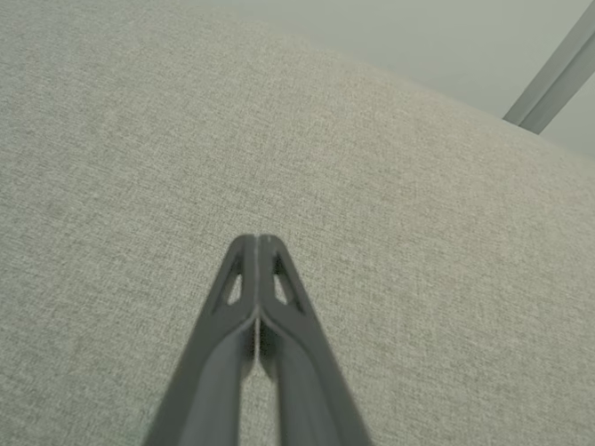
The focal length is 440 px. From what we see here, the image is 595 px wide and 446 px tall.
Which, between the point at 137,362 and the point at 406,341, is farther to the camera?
the point at 406,341

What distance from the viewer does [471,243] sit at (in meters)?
0.257

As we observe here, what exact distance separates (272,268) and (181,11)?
1.121ft

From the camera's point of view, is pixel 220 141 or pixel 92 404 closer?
pixel 92 404

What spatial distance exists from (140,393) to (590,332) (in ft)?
0.746

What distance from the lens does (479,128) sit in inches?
15.48

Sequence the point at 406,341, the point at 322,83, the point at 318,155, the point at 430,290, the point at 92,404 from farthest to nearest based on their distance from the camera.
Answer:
the point at 322,83
the point at 318,155
the point at 430,290
the point at 406,341
the point at 92,404

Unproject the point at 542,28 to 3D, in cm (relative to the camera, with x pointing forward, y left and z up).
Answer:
(66.7, -35.4, 28.3)

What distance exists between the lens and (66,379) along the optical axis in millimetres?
135

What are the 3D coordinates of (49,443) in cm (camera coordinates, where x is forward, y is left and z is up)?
(12.4, 7.6, -6.9)

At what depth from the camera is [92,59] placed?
26.0 centimetres

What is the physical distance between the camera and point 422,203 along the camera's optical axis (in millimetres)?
268

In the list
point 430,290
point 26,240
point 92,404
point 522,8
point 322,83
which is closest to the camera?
point 92,404

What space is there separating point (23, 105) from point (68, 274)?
0.112 m

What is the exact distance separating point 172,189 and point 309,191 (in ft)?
0.245

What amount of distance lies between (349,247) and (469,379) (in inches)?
3.05

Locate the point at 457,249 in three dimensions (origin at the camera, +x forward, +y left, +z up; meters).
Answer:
(0.249, -0.087, -0.014)

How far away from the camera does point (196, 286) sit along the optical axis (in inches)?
6.89

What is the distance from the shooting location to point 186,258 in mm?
182

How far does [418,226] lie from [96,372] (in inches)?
7.17

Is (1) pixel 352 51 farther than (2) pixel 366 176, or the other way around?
(1) pixel 352 51

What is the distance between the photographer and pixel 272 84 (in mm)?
312

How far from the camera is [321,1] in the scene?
67.7 centimetres
